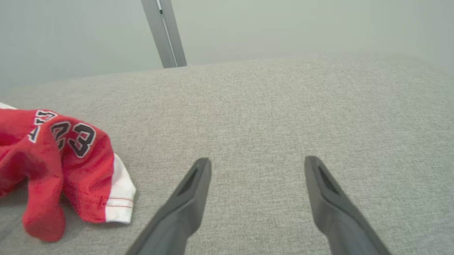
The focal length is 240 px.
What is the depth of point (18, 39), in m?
0.641
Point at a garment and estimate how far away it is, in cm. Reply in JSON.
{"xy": [59, 153], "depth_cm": 16.0}
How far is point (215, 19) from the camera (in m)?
0.652
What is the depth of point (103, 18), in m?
0.628
